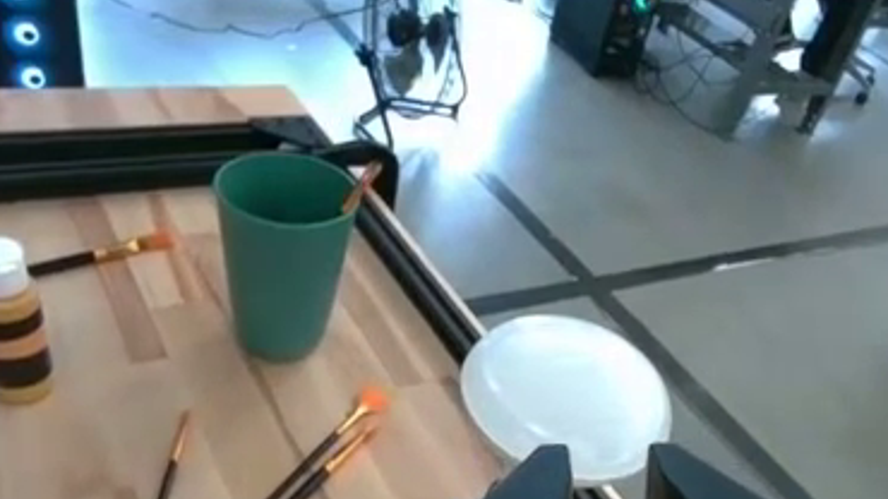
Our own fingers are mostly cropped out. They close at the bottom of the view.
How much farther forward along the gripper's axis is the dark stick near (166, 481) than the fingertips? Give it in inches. about 11.5 inches
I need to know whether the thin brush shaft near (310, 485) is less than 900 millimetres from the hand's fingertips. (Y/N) Y
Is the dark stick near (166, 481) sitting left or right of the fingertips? left
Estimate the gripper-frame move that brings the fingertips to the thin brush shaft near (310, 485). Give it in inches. left by 6.1 inches / down by 7.2 inches / forward by 12.3 inches
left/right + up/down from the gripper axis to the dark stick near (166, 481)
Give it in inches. left by 9.0 inches / down by 6.7 inches
